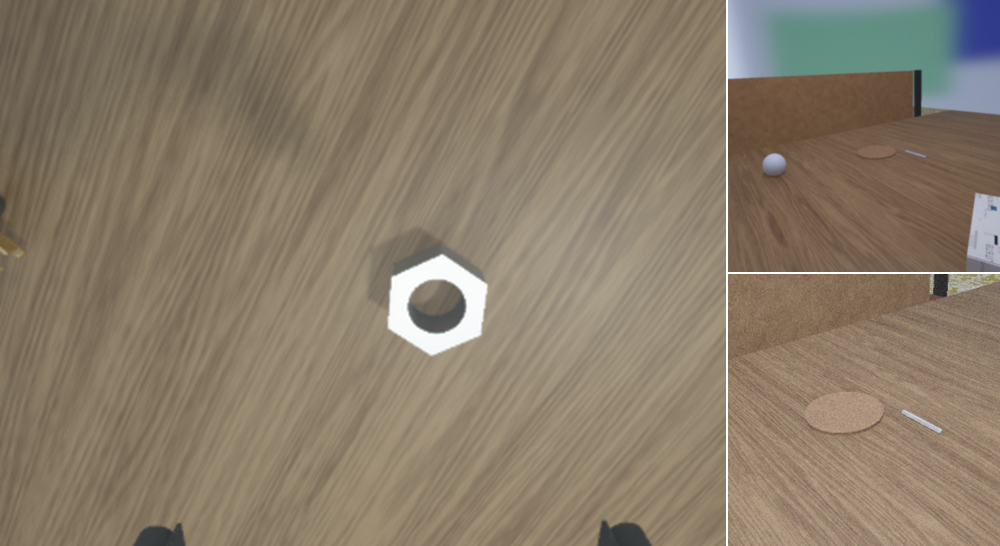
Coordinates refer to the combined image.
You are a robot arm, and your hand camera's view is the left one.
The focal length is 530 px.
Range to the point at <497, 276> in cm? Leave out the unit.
23.1
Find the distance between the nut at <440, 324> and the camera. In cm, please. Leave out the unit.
22.9
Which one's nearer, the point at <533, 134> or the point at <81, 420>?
point at <533, 134>
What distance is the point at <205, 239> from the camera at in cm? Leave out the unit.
23.8
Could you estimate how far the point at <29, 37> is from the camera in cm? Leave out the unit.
21.9
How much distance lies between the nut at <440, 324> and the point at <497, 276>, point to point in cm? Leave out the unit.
3.3
